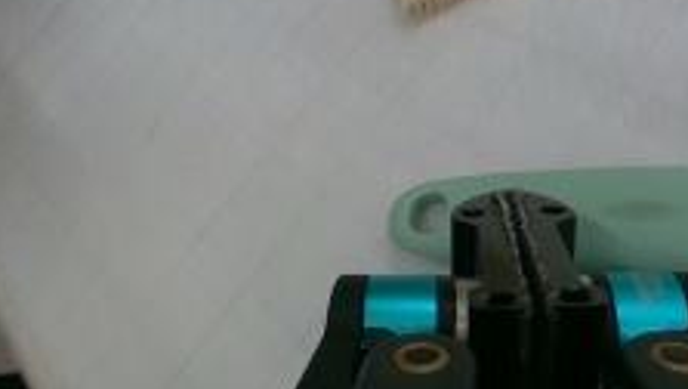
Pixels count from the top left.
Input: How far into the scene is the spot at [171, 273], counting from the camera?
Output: It's about 15.4 cm away.
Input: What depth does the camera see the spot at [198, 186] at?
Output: 16.1 cm, roughly.
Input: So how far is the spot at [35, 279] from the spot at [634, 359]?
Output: Looks like 15.7 cm.
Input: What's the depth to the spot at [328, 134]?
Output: Close to 14.6 cm.
